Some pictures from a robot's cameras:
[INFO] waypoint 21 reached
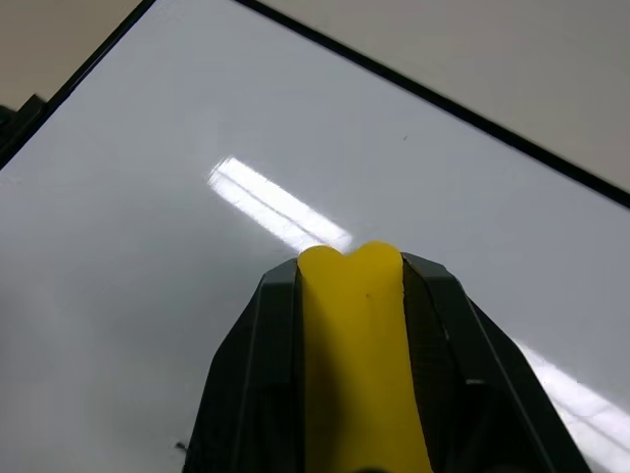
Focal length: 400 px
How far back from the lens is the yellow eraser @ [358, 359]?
0.09m
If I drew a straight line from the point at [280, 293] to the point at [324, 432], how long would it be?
0.03m
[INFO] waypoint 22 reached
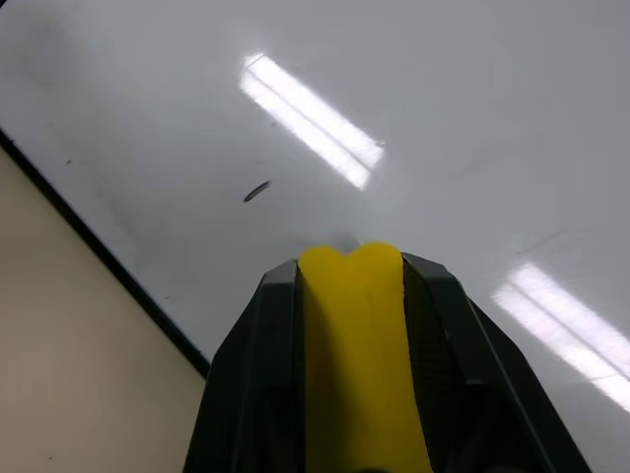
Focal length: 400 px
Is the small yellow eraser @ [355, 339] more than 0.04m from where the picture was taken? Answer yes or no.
Yes
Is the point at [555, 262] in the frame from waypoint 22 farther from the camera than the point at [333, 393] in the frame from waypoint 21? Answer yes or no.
Yes
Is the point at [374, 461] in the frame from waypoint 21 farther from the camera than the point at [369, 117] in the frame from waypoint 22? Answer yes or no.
No
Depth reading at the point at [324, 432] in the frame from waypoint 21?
0.08m
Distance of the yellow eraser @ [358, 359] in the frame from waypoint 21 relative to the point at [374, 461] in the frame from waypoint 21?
0.02m
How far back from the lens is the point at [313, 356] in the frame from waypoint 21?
0.09m
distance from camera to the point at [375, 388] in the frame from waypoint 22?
0.08m
